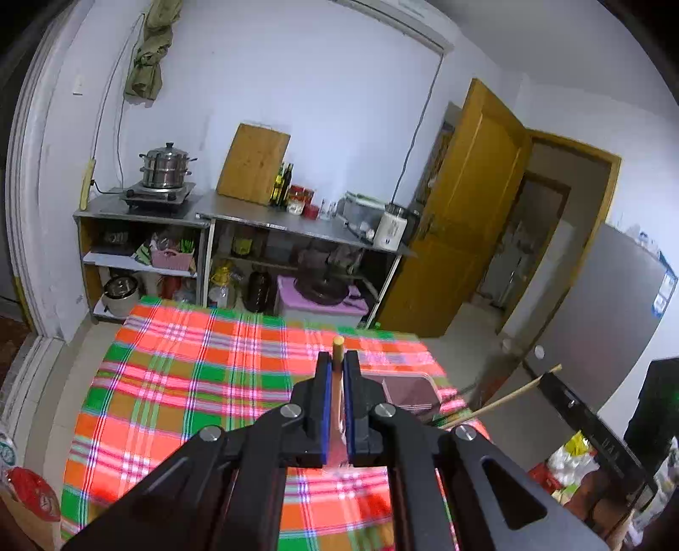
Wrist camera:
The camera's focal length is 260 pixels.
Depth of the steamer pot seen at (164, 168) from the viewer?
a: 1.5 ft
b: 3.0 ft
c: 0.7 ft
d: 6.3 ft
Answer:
b: 3.0 ft
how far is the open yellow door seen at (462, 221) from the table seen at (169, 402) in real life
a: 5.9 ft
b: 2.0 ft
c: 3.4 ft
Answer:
a: 5.9 ft
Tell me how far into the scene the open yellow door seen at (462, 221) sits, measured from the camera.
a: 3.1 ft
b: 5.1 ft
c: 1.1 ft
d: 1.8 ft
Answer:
b: 5.1 ft
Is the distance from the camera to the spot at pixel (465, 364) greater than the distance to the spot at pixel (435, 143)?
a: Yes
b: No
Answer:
a: Yes
